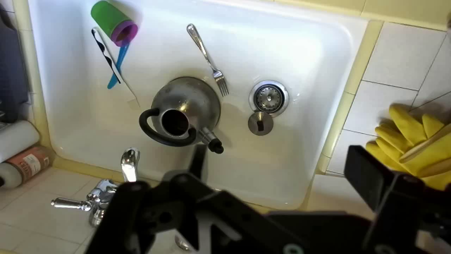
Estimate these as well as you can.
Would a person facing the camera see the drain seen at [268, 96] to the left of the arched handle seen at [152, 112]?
yes
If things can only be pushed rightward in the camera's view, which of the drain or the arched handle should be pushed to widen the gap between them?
the drain
